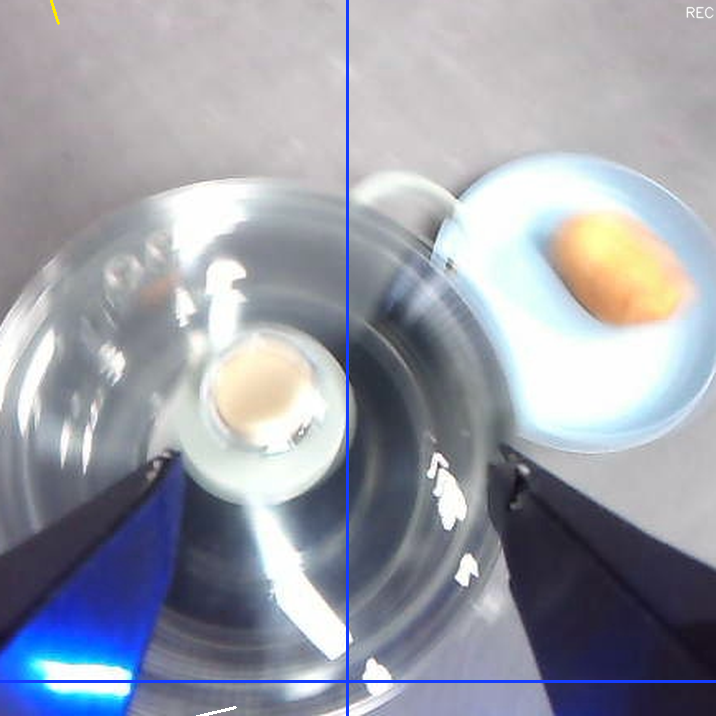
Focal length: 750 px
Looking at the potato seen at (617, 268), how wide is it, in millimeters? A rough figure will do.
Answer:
roughly 63 millimetres
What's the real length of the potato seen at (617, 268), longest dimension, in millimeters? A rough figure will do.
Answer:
roughly 89 millimetres
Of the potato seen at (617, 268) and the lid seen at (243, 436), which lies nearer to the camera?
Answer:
the lid
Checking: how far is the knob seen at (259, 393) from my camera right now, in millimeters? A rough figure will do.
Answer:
roughly 281 millimetres
